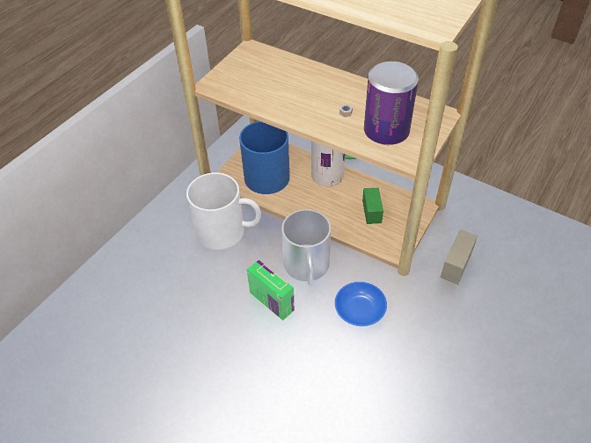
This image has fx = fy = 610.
Of the block at <372, 206> and the can at <390, 102>, the camera is farther from the block.
The z-distance from the camera to the box at <271, 289> is 985mm.
distance from the box at <271, 289> to the mug at <306, 234> is roughly 159mm
The distance between the lens and the mug at <306, 234> is 1105mm.
The estimated depth of the surface at <585, 106> from the camera is 2495mm.
